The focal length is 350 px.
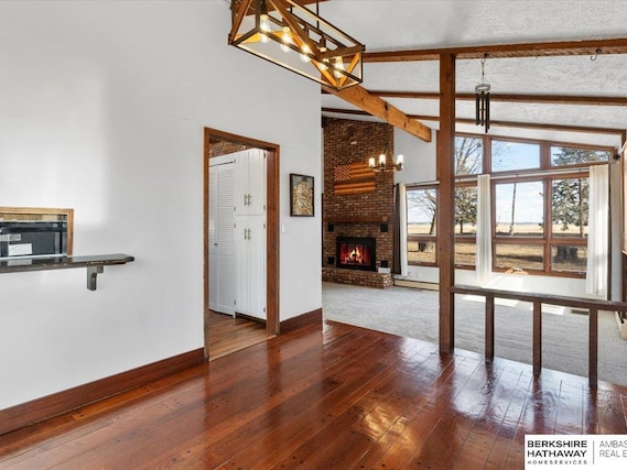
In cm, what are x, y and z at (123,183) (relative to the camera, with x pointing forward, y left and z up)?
(268, 146, 40)

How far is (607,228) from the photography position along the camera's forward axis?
19.0ft

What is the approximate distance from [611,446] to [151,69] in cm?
405

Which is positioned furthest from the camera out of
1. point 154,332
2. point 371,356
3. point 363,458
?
point 371,356

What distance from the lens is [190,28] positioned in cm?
311

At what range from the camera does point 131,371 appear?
2708 millimetres

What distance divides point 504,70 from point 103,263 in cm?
425

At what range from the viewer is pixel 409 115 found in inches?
269

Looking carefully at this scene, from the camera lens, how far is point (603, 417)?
92.4 inches

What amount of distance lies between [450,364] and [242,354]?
1940 mm

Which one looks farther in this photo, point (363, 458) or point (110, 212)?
point (110, 212)

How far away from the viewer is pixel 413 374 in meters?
2.98

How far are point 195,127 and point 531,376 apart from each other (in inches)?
142

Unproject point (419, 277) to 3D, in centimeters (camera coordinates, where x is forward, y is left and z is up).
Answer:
(802, -239, -98)

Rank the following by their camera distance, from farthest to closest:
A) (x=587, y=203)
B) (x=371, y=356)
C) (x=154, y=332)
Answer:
(x=587, y=203) → (x=371, y=356) → (x=154, y=332)

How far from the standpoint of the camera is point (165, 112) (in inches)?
115

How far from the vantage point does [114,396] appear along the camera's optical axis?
8.41ft

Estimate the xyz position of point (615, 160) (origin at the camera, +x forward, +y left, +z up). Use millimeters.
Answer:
(5712, -4824, 1197)

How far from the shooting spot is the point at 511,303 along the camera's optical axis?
21.2 ft

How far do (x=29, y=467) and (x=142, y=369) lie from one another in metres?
0.99

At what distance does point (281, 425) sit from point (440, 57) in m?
3.62

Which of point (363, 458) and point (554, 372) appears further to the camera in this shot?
point (554, 372)

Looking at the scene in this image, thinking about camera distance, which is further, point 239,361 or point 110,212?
point 239,361
